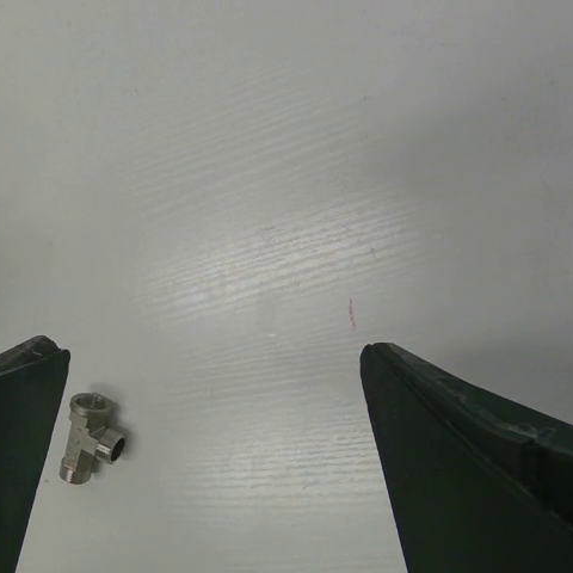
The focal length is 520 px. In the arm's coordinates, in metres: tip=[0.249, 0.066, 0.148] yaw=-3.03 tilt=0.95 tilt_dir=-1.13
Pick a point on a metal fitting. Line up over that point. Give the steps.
Metal fitting: pixel (96, 442)
Going straight down, the gripper lands at: (321, 320)
Gap right in the image ≈ -0.135 m
Gap up in the image ≈ -0.079 m
Image right, in the arm's axes = (cos(yaw), sin(yaw)) = (cos(-3.03), sin(-3.03)) = (-0.994, -0.111)
Image up, in the arm's axes = (-sin(yaw), cos(yaw)) = (0.111, -0.994)
Move = gap right · image right + gap up · image up = -0.135 · (-0.994, -0.111) + (-0.079) · (0.111, -0.994) = (0.125, 0.094) m
Target = tip + move = (0.249, 0.066) + (0.125, 0.094) = (0.374, 0.160) m
Distance to move = √(0.125² + 0.094²) = 0.156 m
Lined up before moving (within 0.02 m)? 0.156 ≥ 0.02, so no
